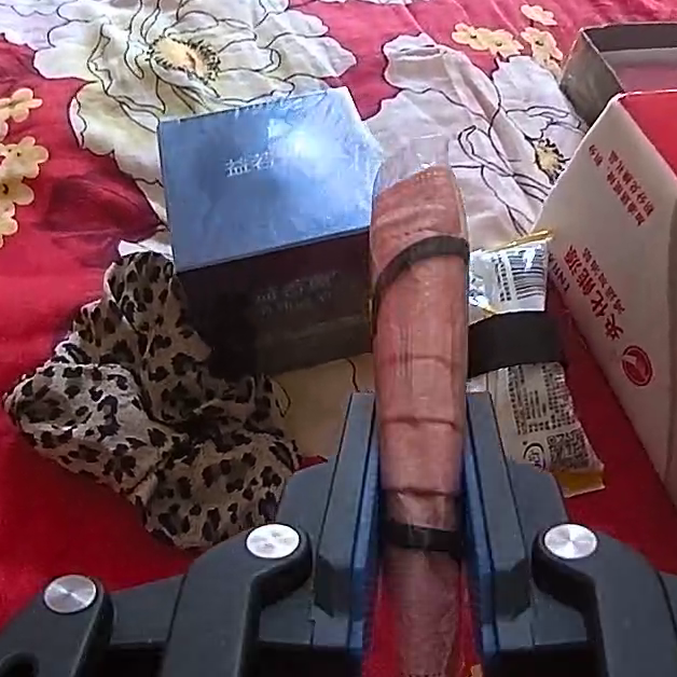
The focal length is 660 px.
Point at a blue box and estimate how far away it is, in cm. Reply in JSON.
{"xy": [271, 223], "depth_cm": 20.1}
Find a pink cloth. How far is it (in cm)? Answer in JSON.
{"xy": [419, 351], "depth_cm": 10.6}
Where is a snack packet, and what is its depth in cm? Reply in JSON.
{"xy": [541, 418], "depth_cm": 22.3}
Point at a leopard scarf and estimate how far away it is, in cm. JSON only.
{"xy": [151, 415], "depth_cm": 19.7}
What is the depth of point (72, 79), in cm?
30.0
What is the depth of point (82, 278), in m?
0.241
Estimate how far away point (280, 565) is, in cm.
7.5
